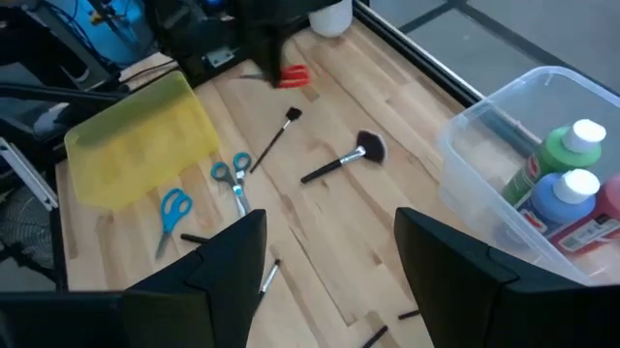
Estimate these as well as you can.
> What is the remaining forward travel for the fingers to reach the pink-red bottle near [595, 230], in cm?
19.6 centimeters
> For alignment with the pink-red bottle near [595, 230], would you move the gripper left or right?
right
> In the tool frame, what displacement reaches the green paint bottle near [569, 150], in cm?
right 26.1 centimeters; down 3.6 centimeters; forward 21.7 centimeters
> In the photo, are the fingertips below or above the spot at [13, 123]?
below
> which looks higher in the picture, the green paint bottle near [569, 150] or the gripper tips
the green paint bottle near [569, 150]
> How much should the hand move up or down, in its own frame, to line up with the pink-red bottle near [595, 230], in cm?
down 12.0 centimeters
